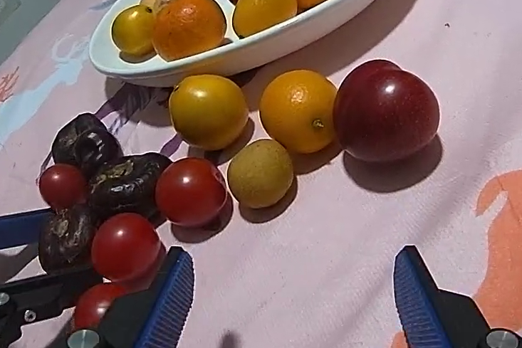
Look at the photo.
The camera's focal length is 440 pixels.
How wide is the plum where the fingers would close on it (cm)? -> 4.0 cm
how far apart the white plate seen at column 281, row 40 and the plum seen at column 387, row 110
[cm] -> 8.6 cm
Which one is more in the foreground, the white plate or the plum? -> the plum
